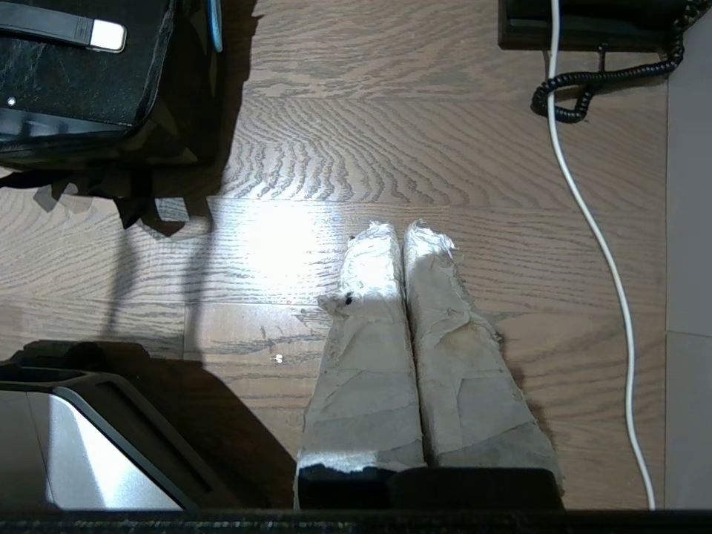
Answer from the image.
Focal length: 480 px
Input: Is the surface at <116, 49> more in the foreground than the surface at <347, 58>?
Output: yes
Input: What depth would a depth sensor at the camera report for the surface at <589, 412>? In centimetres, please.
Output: about 59.1 centimetres
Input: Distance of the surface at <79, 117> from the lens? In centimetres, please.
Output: about 47.2 centimetres
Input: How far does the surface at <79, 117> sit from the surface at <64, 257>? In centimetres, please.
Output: about 22.0 centimetres
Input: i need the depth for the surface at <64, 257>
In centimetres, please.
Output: about 61.2 centimetres
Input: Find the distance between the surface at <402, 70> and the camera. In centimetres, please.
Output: about 61.8 centimetres
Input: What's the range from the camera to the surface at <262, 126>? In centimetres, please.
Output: about 61.9 centimetres
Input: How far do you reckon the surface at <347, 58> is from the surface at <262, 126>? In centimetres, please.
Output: about 14.1 centimetres
